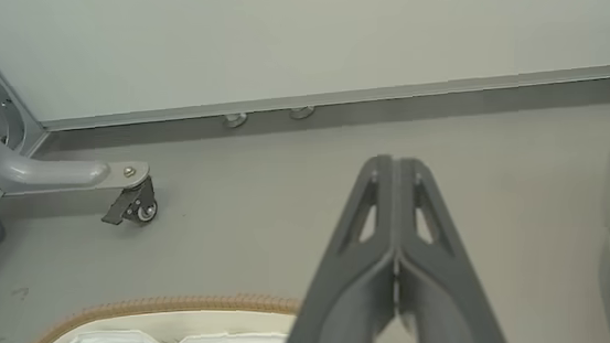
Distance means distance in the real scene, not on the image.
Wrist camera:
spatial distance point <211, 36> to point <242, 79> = 76 millimetres
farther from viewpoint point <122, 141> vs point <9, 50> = point <122, 141>
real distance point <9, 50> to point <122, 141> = 221 millimetres
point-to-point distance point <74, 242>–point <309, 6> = 464 millimetres
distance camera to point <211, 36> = 721 millimetres
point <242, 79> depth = 766 millimetres
